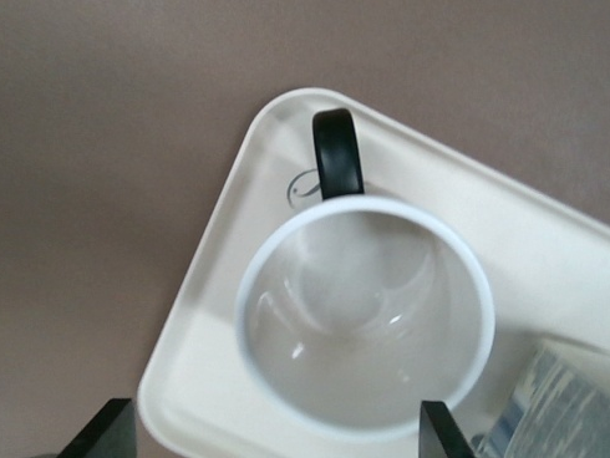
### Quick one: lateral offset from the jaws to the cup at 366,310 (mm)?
right 42mm

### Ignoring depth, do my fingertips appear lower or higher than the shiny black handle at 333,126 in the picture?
lower

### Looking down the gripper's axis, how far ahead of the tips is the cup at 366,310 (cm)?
about 9.9cm

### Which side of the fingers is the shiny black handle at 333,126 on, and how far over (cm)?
right 1.9cm

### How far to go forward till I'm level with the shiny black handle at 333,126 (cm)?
about 1.7cm

